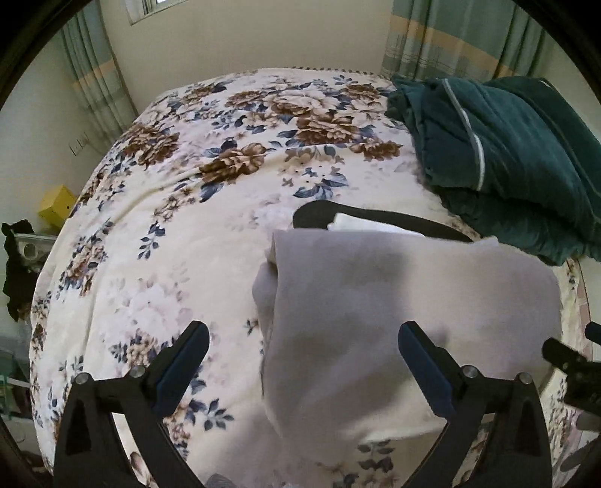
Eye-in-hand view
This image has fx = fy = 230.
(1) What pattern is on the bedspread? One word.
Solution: Floral
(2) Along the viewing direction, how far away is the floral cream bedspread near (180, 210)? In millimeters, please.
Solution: 384mm
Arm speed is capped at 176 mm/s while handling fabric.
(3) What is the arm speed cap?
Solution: 176 mm/s
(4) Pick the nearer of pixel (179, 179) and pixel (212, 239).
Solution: pixel (212, 239)
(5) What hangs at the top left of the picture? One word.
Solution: Curtain
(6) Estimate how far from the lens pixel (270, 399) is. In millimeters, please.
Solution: 136mm
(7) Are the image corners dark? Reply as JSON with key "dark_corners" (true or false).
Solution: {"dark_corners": true}
